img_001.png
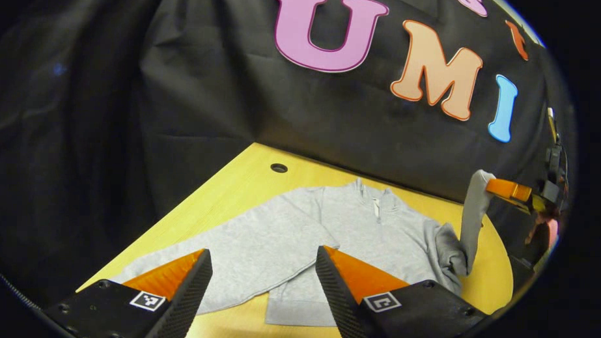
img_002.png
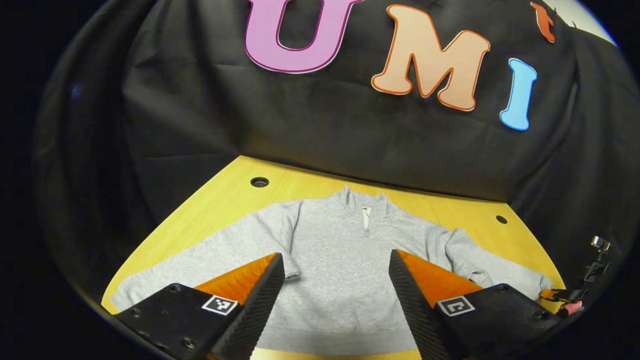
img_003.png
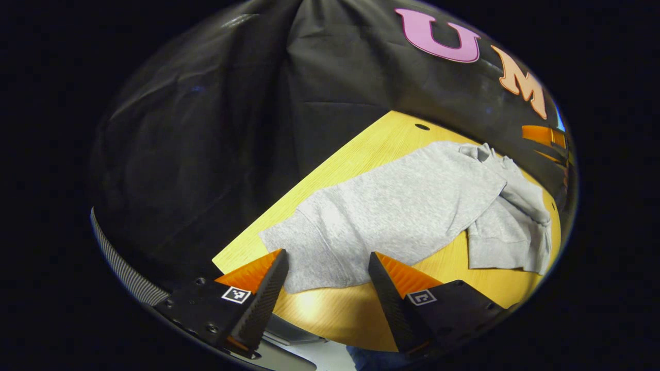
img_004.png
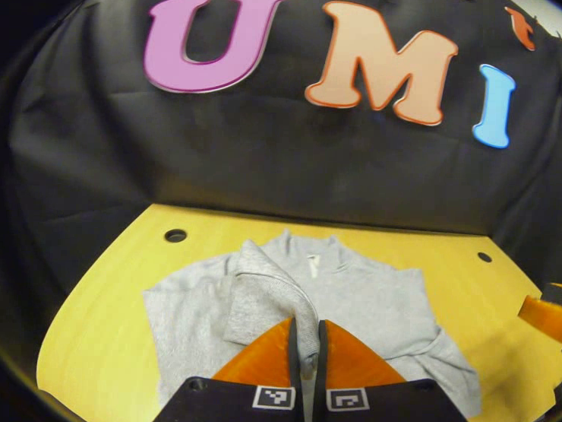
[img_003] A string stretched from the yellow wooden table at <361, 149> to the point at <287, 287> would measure 28.7 cm.
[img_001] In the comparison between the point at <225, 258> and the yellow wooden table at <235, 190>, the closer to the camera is the point at <225, 258>.
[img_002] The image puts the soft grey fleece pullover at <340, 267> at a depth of 36.0 cm.
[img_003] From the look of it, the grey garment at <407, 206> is 19.7 cm from the camera.
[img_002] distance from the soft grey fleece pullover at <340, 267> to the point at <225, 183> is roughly 38.2 cm
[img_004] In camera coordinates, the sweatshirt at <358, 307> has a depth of 35.1 cm.
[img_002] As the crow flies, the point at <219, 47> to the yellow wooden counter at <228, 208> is 50.7 cm.
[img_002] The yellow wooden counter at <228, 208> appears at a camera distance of 45.6 cm.
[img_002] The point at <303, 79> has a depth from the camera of 48.7 cm.
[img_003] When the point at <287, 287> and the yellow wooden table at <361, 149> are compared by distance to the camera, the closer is the point at <287, 287>.
